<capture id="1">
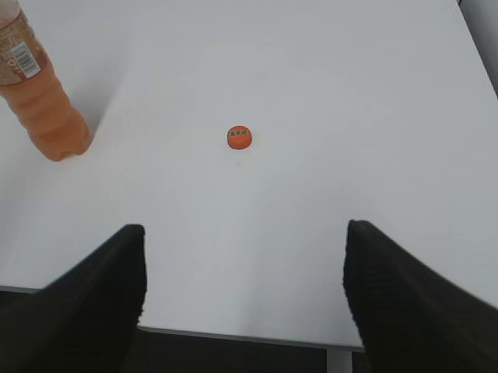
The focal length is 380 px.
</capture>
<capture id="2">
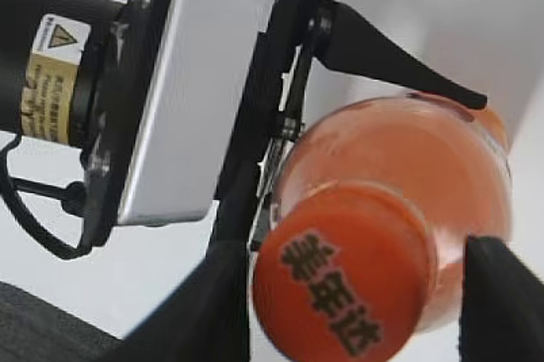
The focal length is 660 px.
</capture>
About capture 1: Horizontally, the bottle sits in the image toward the left.
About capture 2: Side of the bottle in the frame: right.
